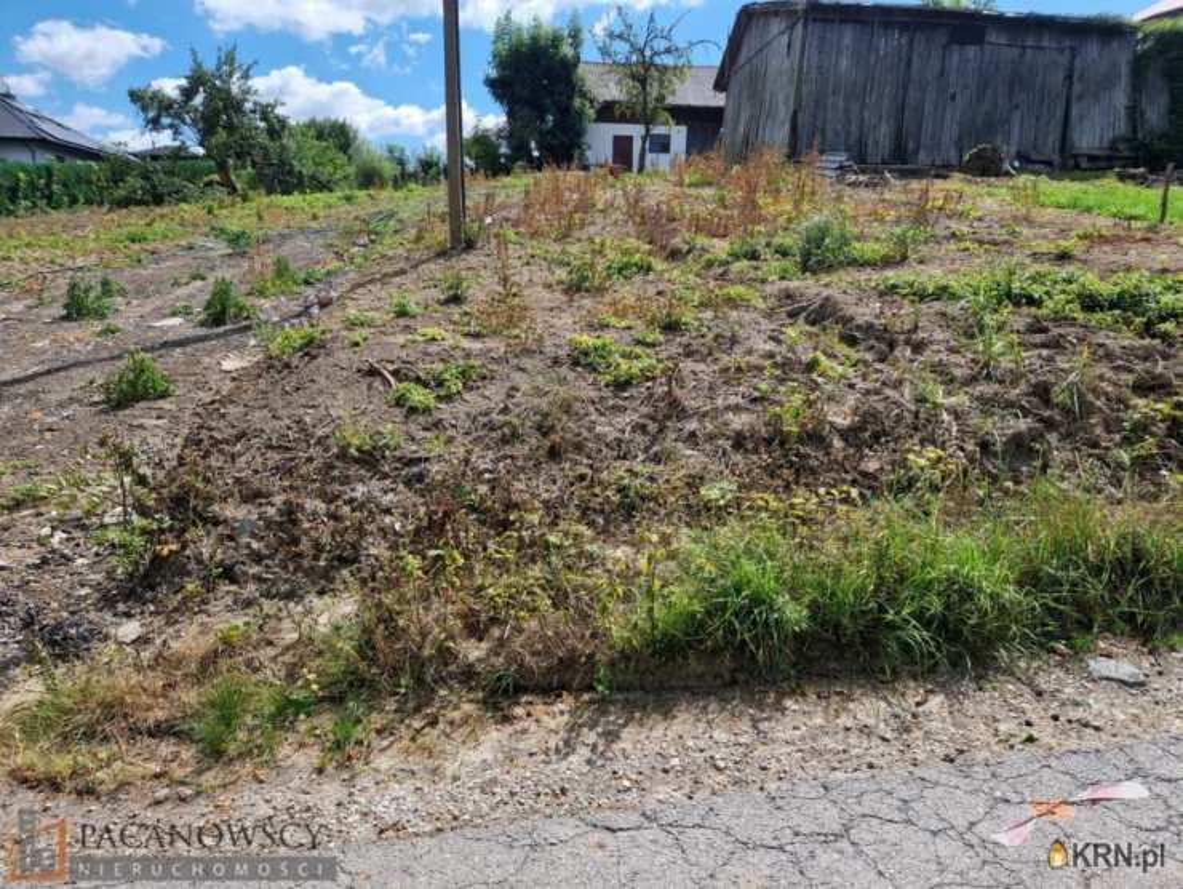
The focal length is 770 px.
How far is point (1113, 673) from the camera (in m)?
2.836
